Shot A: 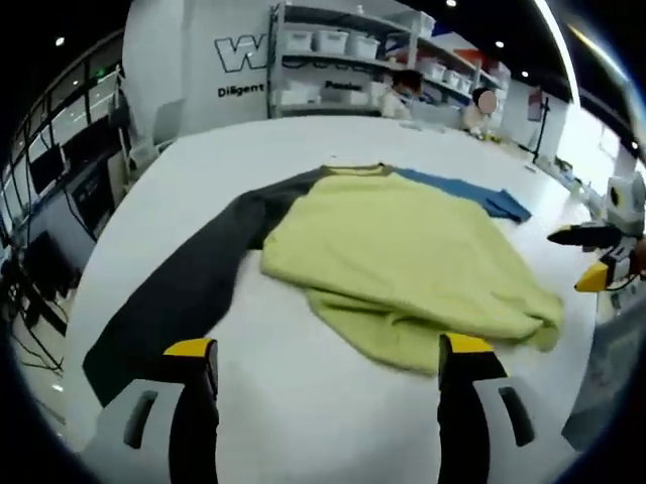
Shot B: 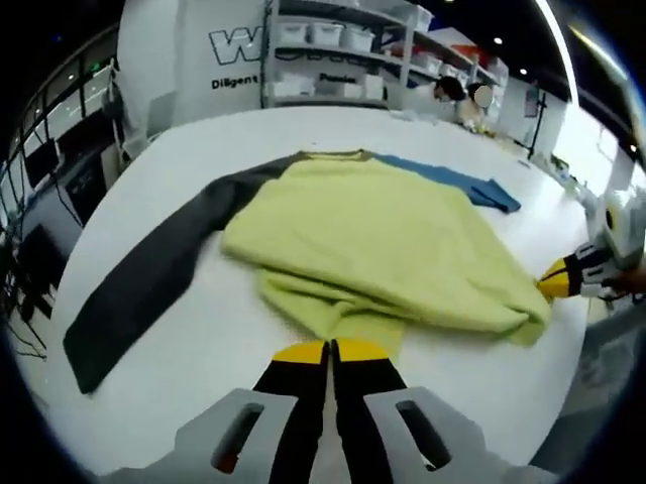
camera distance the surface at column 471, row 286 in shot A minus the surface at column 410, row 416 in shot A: 8.2 cm
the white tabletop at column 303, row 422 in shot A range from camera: 9.8 cm
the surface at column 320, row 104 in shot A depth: 176.3 cm
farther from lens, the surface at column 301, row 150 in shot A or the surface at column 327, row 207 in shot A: the surface at column 301, row 150 in shot A
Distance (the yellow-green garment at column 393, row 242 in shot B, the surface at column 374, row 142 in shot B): 36.3 cm
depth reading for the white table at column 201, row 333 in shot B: 12.5 cm
